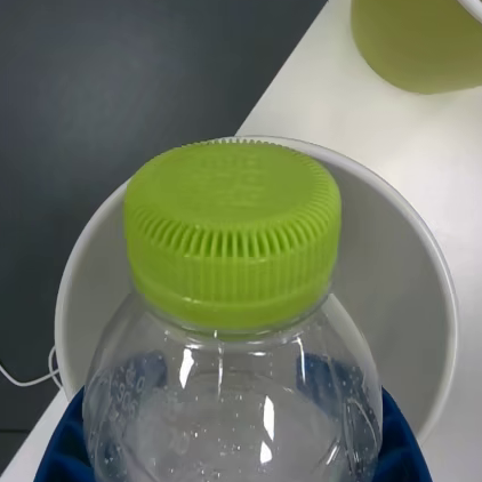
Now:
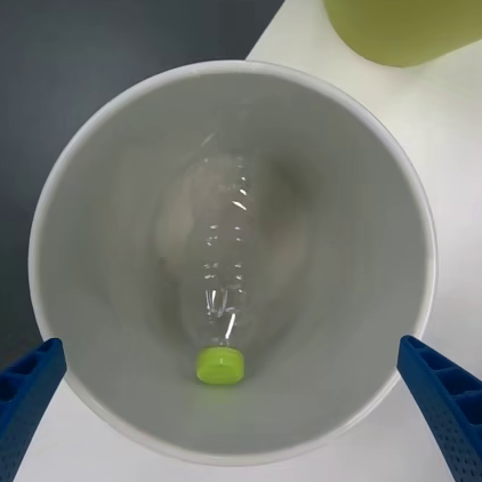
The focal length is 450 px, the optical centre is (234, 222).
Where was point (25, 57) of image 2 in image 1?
[49, 50]
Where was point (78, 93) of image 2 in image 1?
[101, 86]
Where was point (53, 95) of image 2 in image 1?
[76, 88]
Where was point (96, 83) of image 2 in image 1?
[119, 77]
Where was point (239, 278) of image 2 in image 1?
hidden
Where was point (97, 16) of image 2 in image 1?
[121, 8]
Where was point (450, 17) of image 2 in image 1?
[481, 69]
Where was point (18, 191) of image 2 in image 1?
[42, 183]
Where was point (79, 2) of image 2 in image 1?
out of view
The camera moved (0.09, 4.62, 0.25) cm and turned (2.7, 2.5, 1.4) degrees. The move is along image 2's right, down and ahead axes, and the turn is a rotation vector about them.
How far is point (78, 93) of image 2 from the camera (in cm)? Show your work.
Same point in image 1: (101, 86)
Lens distortion: small
With the camera's turn undone = (101, 86) rotated by (-2.7, -2.5, -1.4) degrees = (78, 111)
Parallax in y = 111 - 93 = 18 px
Pixels from centre = 111 - 222 = -111 px
Depth = (focal length * move down - pixels from centre * move ahead) / parallax = (450 * 4.62 - (-111) * 0.25) / 18 = (2079 - (-27.75)) / 18 = 2106.75 / 18 = 117.0 cm
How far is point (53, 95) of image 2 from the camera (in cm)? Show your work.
Same point in image 1: (76, 88)
Lens distortion: small
With the camera's turn undone = (76, 88) rotated by (-2.7, -2.5, -1.4) degrees = (53, 113)
Parallax in y = 113 - 95 = 18 px
Pixels from centre = 113 - 222 = -109 px
Depth = (focal length * move down - pixels from centre * move ahead) / parallax = (450 * 4.62 - (-109) * 0.25) / 18 = (2079 - (-27.25)) / 18 = 2106.25 / 18 = 117.0 cm
